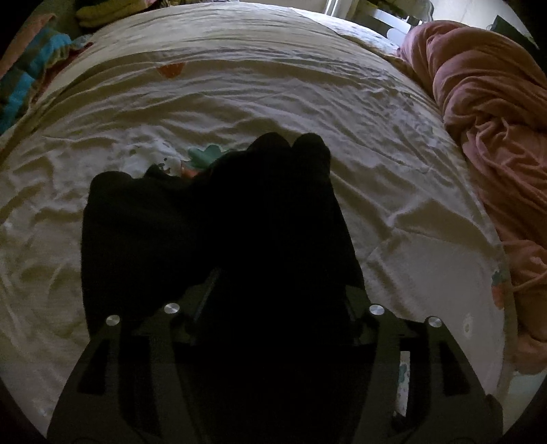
> What depth does the camera see the cream bedsheet near <239, 89> at in cm? Return JSON.
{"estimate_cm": 25.6}
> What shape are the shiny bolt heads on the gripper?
The bolt heads are round.
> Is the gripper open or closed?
The gripper is open, with its two sides apart.
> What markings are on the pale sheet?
Scattered red and green printed motifs
